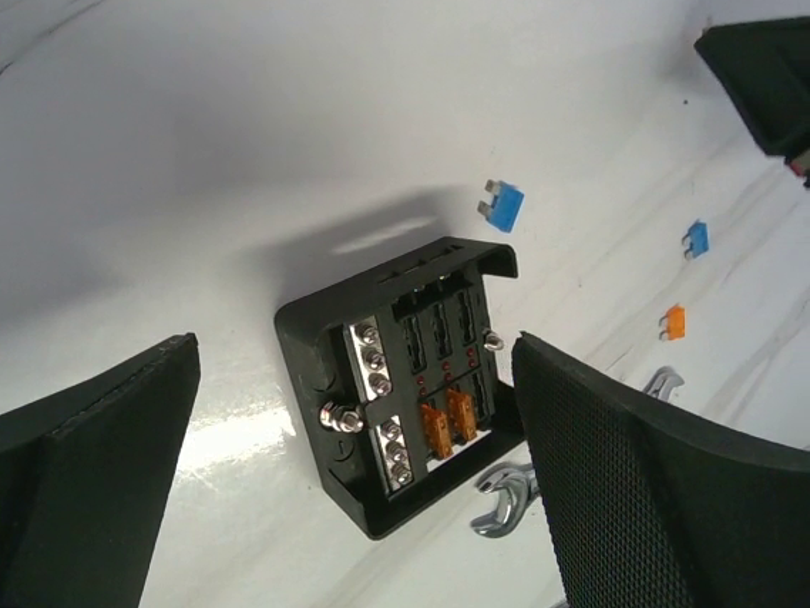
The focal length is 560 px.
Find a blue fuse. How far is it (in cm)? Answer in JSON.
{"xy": [501, 211], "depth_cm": 24.4}
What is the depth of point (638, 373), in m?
0.326
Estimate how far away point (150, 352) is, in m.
0.128
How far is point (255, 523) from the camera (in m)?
0.208
